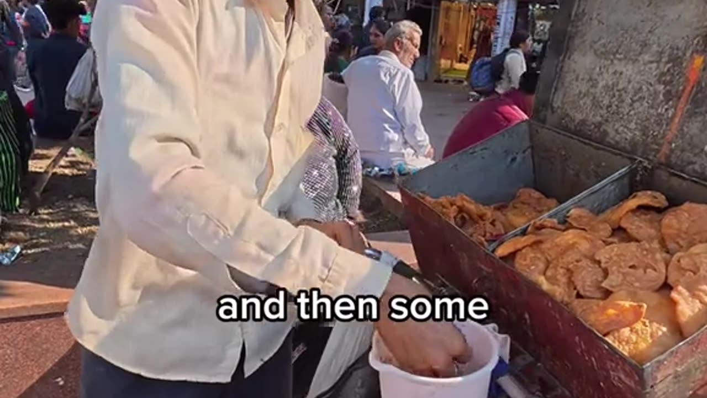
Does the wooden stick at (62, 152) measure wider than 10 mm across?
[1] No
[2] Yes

2

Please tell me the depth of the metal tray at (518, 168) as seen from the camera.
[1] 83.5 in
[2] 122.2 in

1

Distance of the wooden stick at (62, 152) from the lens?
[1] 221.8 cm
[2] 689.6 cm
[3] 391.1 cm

3

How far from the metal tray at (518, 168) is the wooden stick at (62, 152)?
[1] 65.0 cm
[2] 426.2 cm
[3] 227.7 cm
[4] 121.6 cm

3

